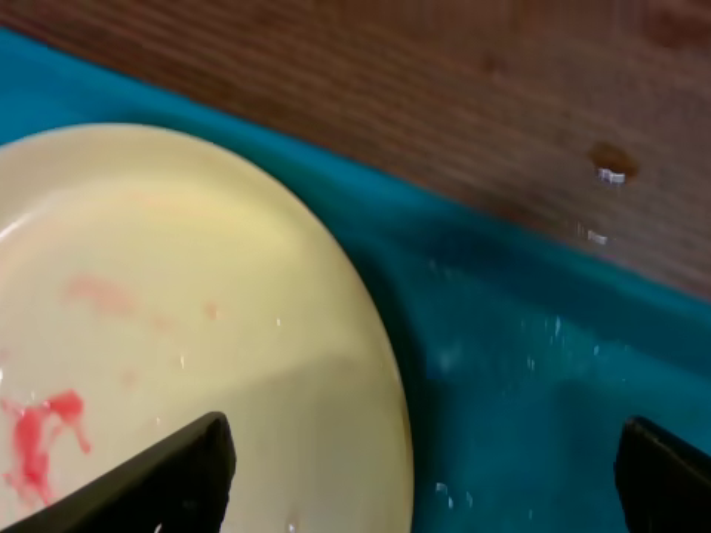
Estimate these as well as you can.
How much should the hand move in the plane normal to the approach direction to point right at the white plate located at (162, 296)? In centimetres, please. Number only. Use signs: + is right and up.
(-7.7, +0.4)
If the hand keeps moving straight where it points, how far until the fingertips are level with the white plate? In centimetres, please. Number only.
5.1
